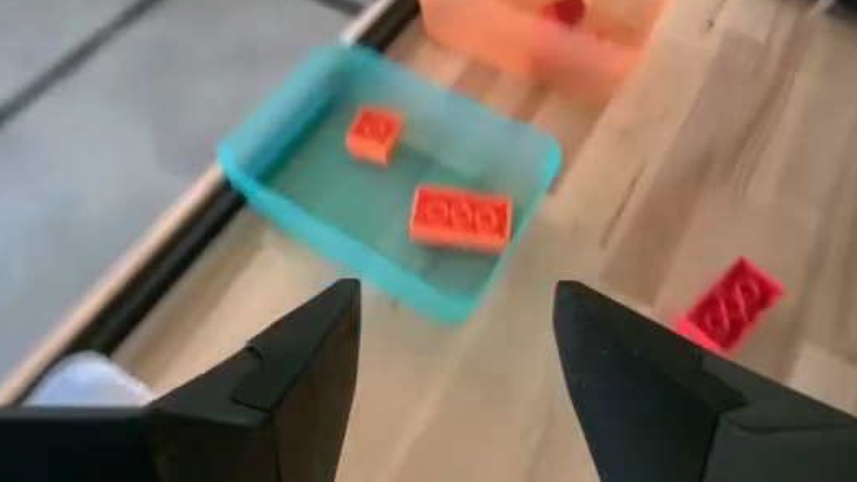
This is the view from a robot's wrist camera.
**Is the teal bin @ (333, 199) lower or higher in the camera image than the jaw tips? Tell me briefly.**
The teal bin @ (333, 199) is higher in the camera image.

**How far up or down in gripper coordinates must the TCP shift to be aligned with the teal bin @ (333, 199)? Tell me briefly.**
Shift 0.066 metres down.

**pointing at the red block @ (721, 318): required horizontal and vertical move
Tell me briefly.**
0.174 metres right and 0.114 metres down.

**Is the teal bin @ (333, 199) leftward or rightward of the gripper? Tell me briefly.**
Going by the photo, left.

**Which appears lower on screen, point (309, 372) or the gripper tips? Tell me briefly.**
In the photo, point (309, 372) appears lower than the gripper tips.

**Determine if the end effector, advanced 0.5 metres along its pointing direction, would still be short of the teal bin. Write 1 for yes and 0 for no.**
0

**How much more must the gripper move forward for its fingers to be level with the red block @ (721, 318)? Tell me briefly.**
It's 0.184 metres.

